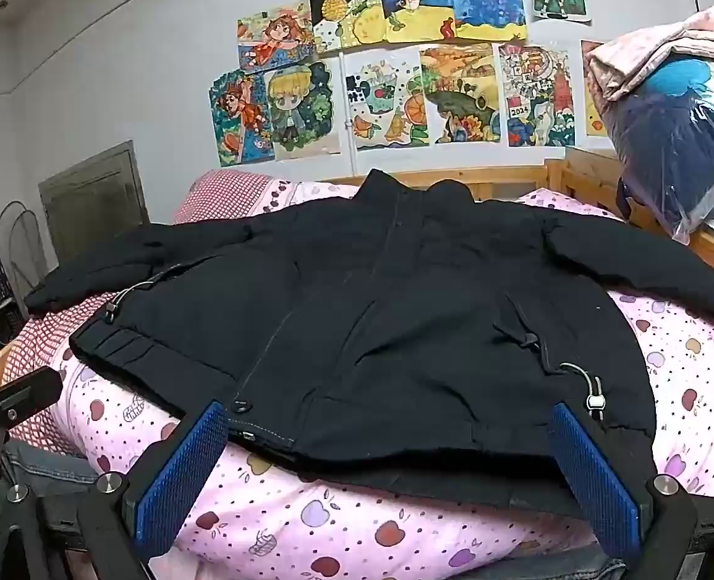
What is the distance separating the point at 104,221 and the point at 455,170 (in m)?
1.74

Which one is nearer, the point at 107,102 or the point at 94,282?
the point at 94,282

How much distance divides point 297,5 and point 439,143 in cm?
75.1

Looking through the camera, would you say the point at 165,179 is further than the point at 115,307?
Yes

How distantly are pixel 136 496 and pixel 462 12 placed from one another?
1.43 m

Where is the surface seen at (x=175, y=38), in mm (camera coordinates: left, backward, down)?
(786, -1220, -1057)

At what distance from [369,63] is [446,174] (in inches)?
18.96

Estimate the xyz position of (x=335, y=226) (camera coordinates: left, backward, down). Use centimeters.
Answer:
(3.6, -64.7, -10.9)

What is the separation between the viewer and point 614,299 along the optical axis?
13.28 inches

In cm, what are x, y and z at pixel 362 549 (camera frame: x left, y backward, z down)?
(-0.1, -20.9, 17.0)

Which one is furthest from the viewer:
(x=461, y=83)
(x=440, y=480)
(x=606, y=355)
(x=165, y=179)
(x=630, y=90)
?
(x=165, y=179)

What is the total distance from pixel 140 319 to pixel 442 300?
0.877ft

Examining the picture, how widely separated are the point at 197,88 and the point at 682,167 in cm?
159.2

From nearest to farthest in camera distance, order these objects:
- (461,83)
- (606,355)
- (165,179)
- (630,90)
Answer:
(606,355) < (630,90) < (461,83) < (165,179)

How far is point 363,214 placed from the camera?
693 millimetres

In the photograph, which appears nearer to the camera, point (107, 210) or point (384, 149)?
point (384, 149)

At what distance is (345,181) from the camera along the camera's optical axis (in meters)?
1.31

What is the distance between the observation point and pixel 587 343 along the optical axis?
264mm

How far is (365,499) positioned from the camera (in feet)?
0.73

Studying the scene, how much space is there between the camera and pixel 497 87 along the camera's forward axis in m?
1.10

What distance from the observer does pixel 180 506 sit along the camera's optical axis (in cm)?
7.7

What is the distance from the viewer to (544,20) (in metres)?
0.95

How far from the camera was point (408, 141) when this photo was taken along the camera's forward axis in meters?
1.25
